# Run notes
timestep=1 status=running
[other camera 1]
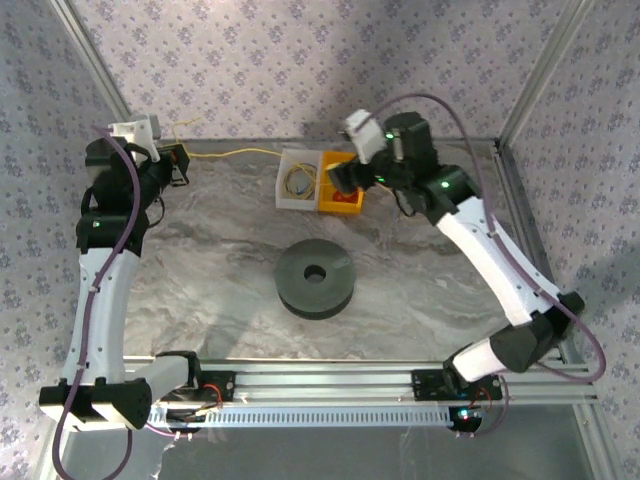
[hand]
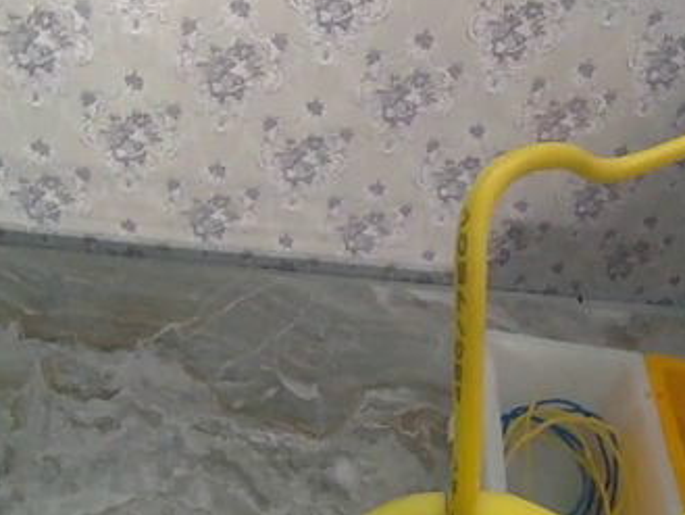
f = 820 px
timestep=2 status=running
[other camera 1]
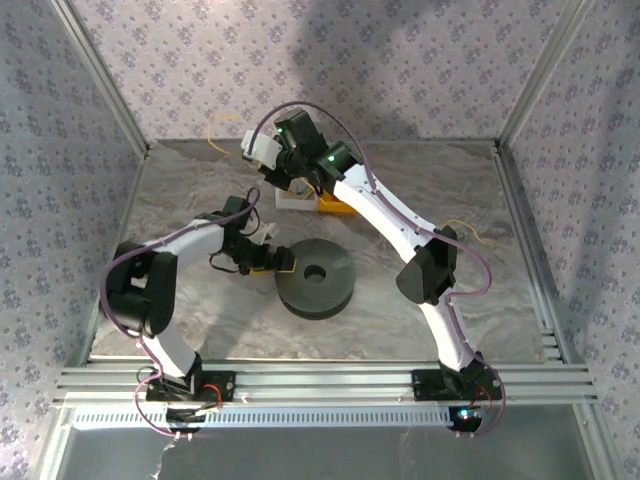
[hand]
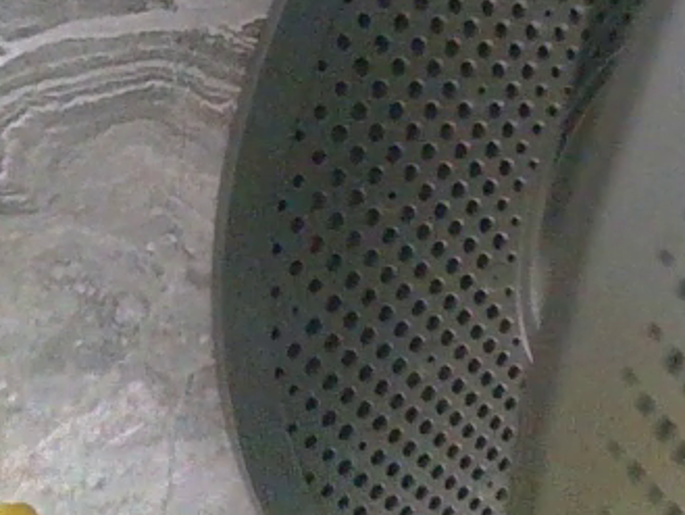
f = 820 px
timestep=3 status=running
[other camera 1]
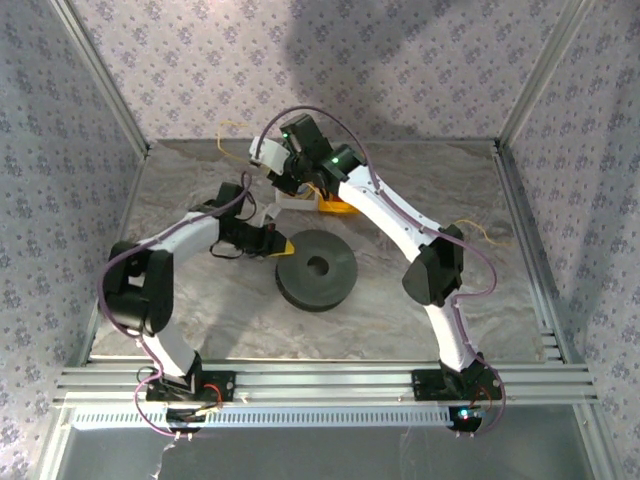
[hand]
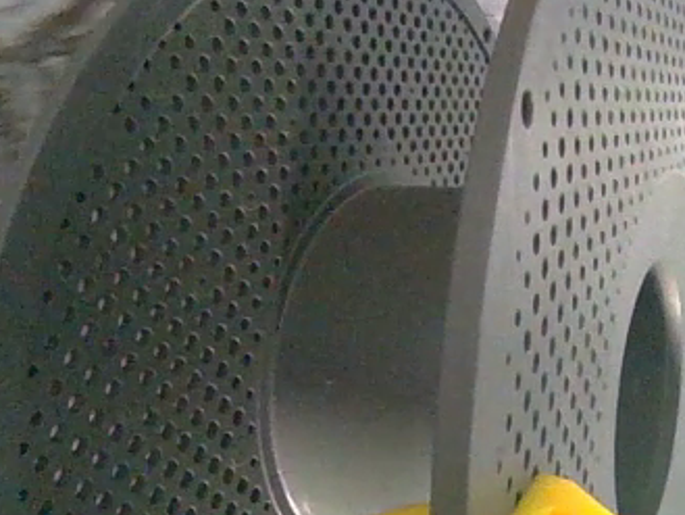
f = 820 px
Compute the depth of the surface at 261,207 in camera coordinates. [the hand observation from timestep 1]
62.0 cm
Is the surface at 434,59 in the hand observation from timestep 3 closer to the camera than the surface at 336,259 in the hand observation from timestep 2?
no
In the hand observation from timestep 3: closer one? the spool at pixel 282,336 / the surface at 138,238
the surface at 138,238
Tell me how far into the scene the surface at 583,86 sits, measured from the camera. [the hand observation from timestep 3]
9.6 cm
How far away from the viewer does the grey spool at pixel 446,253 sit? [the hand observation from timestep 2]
13.7 cm
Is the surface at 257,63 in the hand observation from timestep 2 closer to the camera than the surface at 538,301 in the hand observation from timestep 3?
no
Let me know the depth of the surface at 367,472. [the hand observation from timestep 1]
53.9 cm
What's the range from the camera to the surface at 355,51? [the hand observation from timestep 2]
11.9 cm
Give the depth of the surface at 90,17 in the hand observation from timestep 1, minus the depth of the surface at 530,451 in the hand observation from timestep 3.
41.6 cm
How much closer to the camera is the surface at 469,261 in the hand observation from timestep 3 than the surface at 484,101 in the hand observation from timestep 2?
5.8 cm
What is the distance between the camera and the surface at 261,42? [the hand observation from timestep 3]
15.7 cm
